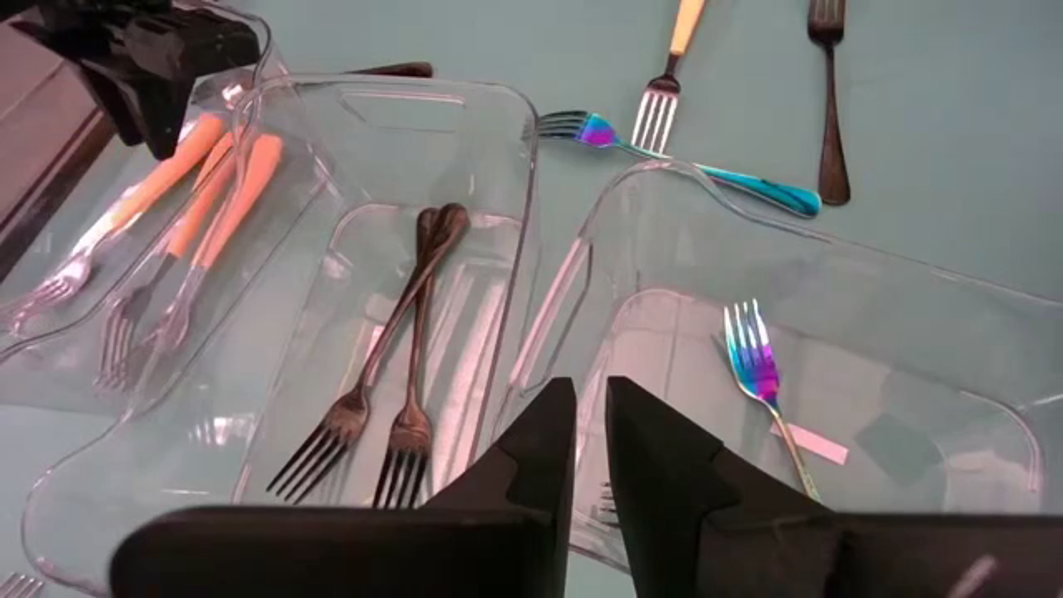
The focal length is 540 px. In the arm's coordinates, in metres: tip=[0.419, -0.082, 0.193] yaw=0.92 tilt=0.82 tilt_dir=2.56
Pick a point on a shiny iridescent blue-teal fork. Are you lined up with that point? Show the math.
Shiny iridescent blue-teal fork: at (573, 125)
Where the gripper would land if lowered straight down: (586, 507)
Gap right in the image ~ 0.003 m
Gap up in the image ~ 0.252 m
Image right, in the arm's axes = (cos(yaw), sin(yaw)) = (cos(0.92), sin(0.92)) = (0.606, 0.796)
Image up, in the arm's axes = (-sin(yaw), cos(yaw)) = (-0.796, 0.606)
Move = gap right * image right + gap up * image up = 0.003 * (0.606, 0.796) + 0.252 * (-0.796, 0.606) = (-0.199, 0.155) m
Target = tip + move = (0.419, -0.082) + (-0.199, 0.155) = (0.220, 0.073) m
Distance to move = sqrt((-0.199)**2 + 0.155**2) = 0.252 m
Lined up (within 0.02 m)? 0.252 >= 0.02, so no
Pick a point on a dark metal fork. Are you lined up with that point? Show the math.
Dark metal fork: at (407, 454)
Where the gripper would land if lowered straight down: (586, 507)
Gap right in the image ~ -0.101 m
Gap up in the image ~ 0.030 m
Image right, in the arm's axes = (cos(yaw), sin(yaw)) = (cos(0.92), sin(0.92)) = (0.606, 0.796)
Image up, in the arm's axes = (-sin(yaw), cos(yaw)) = (-0.796, 0.606)
Move = gap right * image right + gap up * image up = -0.101 * (0.606, 0.796) + 0.030 * (-0.796, 0.606) = (-0.085, -0.062) m
Target = tip + move = (0.419, -0.082) + (-0.085, -0.062) = (0.334, -0.144) m
Distance to move = sqrt((-0.085)**2 + (-0.062)**2) = 0.105 m
Lined up (within 0.02 m)? 0.105 >= 0.02, so no
